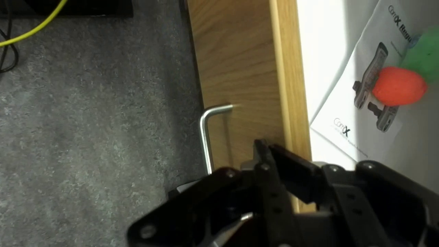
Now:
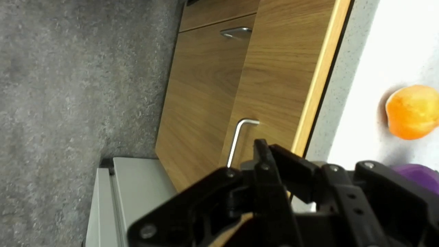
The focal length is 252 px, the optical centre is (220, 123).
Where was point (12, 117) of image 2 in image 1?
[74, 183]
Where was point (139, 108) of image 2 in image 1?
[183, 130]
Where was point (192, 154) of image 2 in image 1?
hidden
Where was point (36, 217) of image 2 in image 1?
out of view
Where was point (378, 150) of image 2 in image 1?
out of view
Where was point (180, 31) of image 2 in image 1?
[194, 40]
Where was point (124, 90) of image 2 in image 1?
[163, 118]
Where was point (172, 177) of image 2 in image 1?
hidden
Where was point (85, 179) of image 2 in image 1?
hidden
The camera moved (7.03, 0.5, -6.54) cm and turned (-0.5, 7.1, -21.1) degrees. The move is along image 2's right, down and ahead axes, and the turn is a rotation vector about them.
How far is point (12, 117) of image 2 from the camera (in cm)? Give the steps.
Match in image 1: (74, 183)
Lens distortion: small
With the camera's turn undone = (74, 183) rotated by (0.5, -7.1, 21.1) degrees = (17, 118)
Shift in x = 17 - 12 = 5 px, too small to triangulate
Depth by eye: about 87.5 cm
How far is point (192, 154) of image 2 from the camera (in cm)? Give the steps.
Match in image 1: hidden, so can't triangulate
Depth by eye: about 63.7 cm
